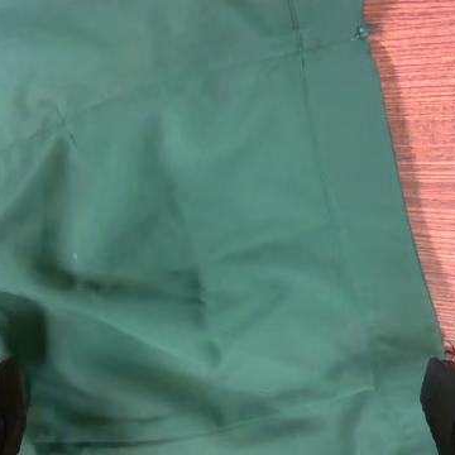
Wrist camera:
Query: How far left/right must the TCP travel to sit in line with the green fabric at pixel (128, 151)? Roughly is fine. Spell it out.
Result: left: eight centimetres
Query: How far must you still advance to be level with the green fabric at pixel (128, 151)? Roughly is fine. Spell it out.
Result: twenty-two centimetres
